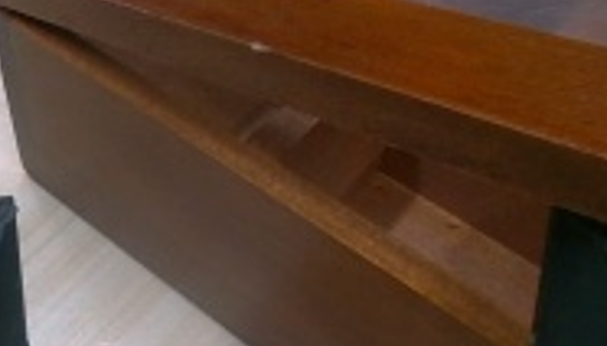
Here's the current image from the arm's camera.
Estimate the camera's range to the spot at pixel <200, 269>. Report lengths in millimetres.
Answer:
Approximately 152 millimeters.
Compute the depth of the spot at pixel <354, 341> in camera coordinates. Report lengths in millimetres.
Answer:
Approximately 124 millimeters.
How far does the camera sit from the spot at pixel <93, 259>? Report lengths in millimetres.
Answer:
Approximately 168 millimeters.
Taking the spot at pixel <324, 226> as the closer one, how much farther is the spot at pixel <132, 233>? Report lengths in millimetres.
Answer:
Approximately 53 millimeters.
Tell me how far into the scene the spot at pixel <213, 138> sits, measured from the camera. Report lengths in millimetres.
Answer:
Approximately 120 millimeters.
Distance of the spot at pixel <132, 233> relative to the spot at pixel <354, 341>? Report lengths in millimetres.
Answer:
Approximately 64 millimeters.
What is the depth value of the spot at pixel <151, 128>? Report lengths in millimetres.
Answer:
Approximately 127 millimeters.
